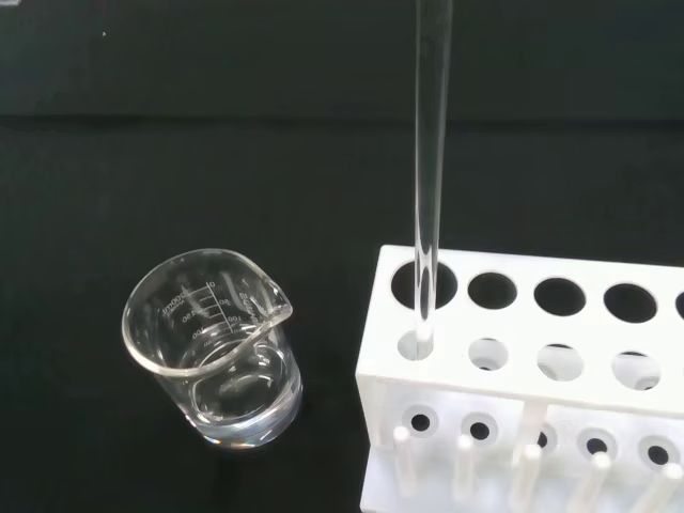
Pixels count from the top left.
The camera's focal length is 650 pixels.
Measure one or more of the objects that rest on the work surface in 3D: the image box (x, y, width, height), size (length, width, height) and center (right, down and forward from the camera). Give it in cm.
- clear glass beaker: [122, 249, 179, 200], [6.6, 6.5, 9.8], [-5.9, 5.2, 33.1] cm

